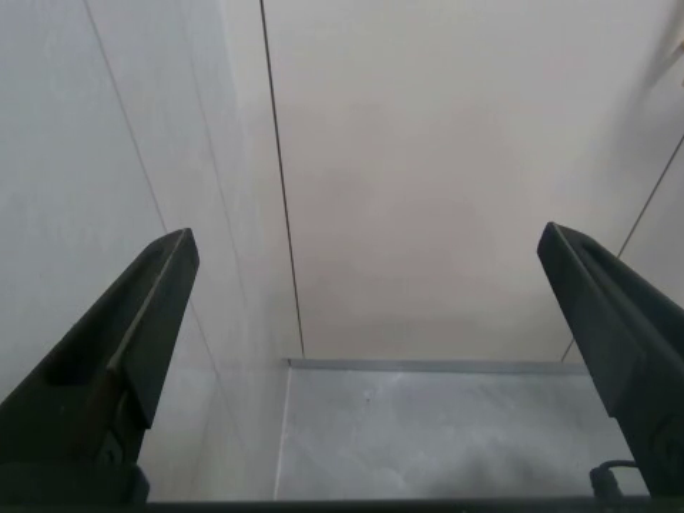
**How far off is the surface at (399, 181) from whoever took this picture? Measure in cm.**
46.7 cm.

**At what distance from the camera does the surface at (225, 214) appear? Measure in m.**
0.375 m.

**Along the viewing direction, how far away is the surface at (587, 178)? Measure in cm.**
46.8 cm.

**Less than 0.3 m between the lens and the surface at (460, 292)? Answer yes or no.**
No.

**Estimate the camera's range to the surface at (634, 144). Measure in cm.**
44.2 cm.

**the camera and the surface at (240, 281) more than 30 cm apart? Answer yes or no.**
Yes.

